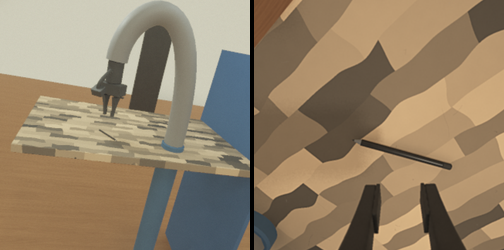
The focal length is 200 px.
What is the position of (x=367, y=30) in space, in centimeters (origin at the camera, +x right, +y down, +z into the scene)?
(-0.9, -7.5, 16.7)

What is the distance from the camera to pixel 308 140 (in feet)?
0.71

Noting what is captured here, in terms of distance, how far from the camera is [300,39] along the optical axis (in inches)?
6.95

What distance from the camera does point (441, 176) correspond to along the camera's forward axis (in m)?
0.22

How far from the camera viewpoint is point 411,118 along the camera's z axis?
193 mm

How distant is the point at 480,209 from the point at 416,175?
0.321ft

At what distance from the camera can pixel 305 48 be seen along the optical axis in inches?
7.05

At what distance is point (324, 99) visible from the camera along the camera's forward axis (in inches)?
7.70

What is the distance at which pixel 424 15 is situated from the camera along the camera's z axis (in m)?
0.16

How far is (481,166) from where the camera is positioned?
206 millimetres

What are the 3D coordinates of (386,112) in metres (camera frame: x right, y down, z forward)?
(0.007, -0.011, 0.194)

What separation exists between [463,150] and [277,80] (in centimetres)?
19.3

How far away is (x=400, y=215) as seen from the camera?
0.816 ft

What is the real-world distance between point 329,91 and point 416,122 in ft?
0.29

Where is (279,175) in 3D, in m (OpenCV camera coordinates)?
(-0.117, 0.061, 0.241)

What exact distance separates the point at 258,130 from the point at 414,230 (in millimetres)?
226
